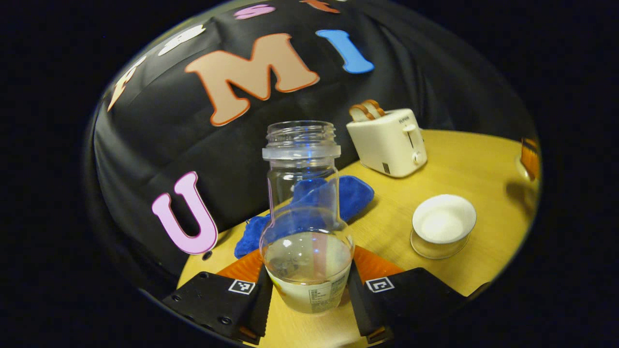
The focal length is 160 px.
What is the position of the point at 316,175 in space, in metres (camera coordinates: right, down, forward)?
(0.003, -0.001, 0.078)

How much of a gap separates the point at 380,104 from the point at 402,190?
40.3 cm

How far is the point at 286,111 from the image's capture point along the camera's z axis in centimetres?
42.9

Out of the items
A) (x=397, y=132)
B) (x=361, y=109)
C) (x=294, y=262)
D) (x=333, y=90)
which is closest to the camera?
(x=294, y=262)

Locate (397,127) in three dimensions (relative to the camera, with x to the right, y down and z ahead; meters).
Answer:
(0.186, -0.118, 0.272)

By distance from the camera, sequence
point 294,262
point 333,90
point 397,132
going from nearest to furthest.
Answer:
point 294,262 < point 397,132 < point 333,90

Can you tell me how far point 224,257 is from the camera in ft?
1.062

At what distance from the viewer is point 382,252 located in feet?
0.579

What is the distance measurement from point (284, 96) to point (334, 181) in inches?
17.25

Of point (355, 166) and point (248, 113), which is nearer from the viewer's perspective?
point (248, 113)

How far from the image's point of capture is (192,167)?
38.5 cm

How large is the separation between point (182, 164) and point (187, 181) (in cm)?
6.5

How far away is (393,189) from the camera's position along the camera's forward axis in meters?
0.307

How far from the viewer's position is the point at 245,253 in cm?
26.9

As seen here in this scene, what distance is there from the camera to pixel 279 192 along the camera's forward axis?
0.080 meters

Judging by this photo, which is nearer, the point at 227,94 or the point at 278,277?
the point at 278,277

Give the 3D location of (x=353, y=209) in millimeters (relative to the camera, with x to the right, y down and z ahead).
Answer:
(82, 68, 275)

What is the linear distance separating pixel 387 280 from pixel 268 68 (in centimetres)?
56.4

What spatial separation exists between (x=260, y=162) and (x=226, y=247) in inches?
12.66

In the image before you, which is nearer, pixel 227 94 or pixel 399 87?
pixel 227 94

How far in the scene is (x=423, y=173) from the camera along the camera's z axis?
0.299 meters

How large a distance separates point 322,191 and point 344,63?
58.9 cm

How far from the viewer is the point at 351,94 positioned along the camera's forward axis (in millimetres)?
449
